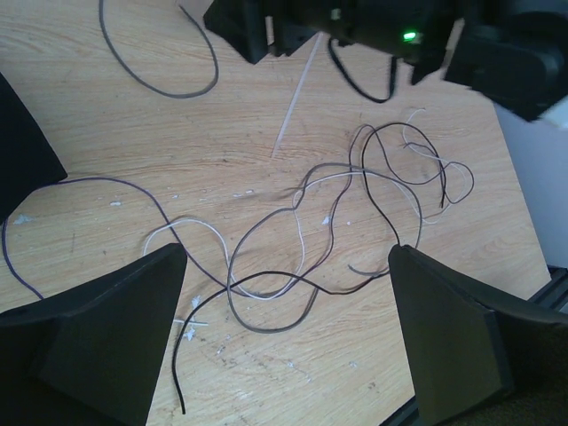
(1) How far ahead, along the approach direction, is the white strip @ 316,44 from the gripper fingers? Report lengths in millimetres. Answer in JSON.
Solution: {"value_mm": 398}
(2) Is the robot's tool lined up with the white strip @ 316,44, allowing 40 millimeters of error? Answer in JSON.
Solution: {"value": false}
